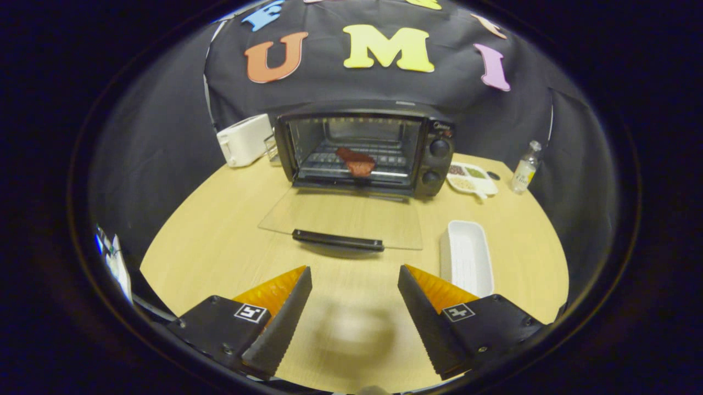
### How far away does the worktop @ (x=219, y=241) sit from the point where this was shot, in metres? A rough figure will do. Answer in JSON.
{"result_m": 0.25}

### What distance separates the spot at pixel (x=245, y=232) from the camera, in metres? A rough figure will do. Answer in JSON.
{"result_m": 0.28}

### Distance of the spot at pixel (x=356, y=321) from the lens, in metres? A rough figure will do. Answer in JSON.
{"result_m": 0.16}

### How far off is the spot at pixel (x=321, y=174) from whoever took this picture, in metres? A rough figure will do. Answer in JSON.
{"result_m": 0.38}

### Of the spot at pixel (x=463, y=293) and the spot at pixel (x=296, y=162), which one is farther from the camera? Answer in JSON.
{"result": "spot at pixel (x=296, y=162)"}

